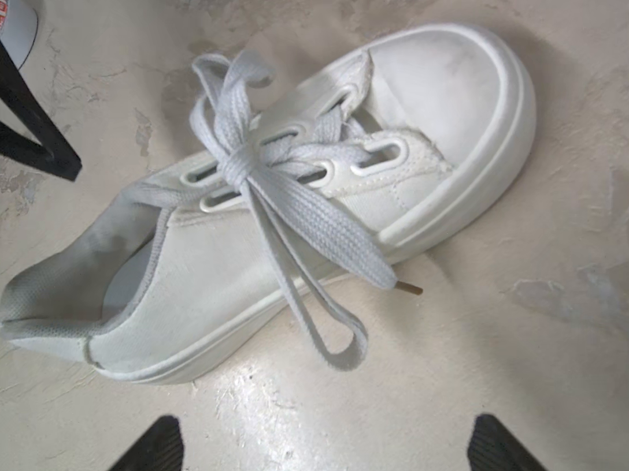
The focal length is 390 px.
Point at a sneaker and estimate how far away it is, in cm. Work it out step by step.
Pixel: (326, 186)
Edge pixels: (135, 381), (434, 24)
Apparent size = √((434 − 135)² + (381 − 24)²) = 466 px
True size ≈ 20.6 cm
Depth = focal length × true size ÷ apparent size = 390 × 20.6 ÷ 466 = 17.2 cm
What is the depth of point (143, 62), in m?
0.31
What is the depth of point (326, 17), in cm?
25.1
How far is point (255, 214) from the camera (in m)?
0.15
